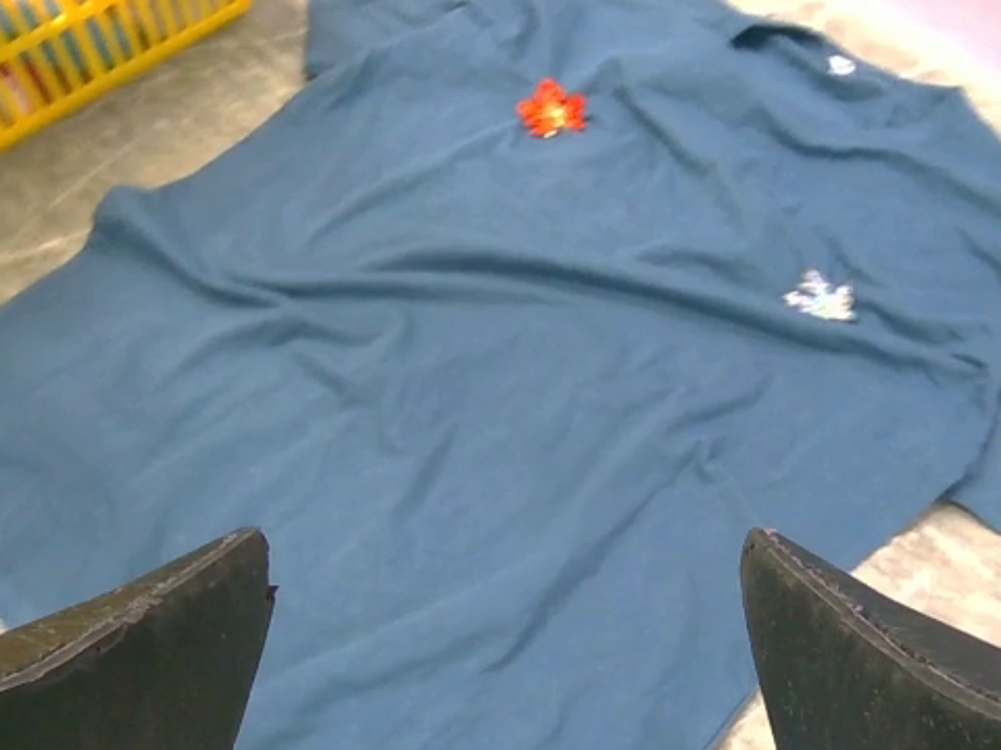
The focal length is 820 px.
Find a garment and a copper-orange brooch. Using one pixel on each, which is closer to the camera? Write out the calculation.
Garment: at (505, 373), depth ≈ 46.7 cm
Copper-orange brooch: at (551, 109), depth ≈ 56.2 cm
Depths: 46.7 < 56.2
Answer: garment
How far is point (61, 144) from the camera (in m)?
0.546
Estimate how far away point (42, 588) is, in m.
0.406
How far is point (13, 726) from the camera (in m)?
0.077
